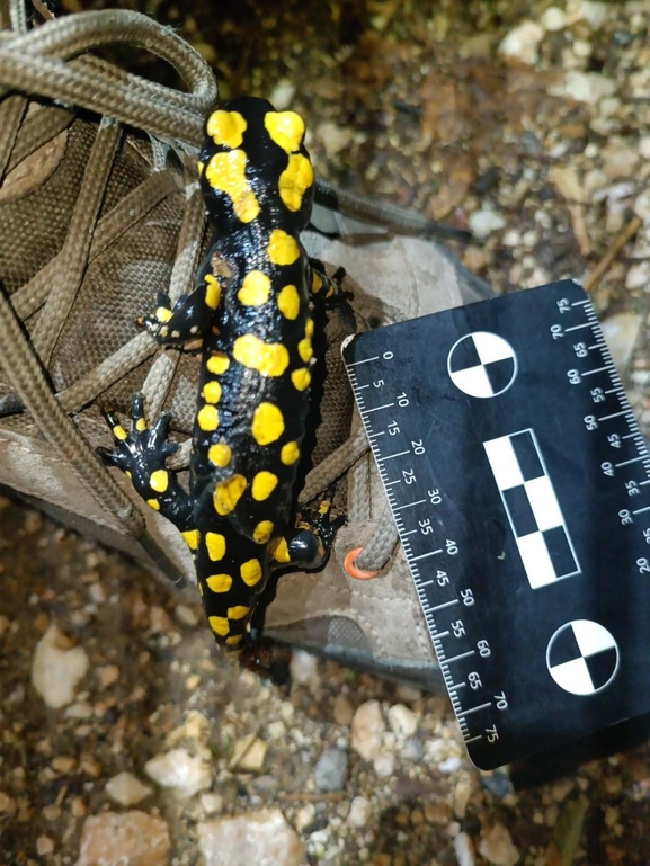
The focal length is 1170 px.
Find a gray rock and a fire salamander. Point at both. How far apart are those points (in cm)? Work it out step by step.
Gray rock: pixel (58, 668), depth ≈ 26.6 cm
Fire salamander: pixel (240, 372), depth ≈ 22.3 cm
Offset across the image ≈ 7.9 cm
Depth offset = 26.6 - 22.3 = 4.3 cm
Total distance = √(offset across the image² + depth offset²) = √(7.9² + 4.3²) = 9.0 cm
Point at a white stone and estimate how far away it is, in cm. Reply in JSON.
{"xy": [250, 840], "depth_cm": 25.9}
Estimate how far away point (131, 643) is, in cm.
27.1
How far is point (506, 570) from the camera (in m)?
0.23
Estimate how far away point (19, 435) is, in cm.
21.7
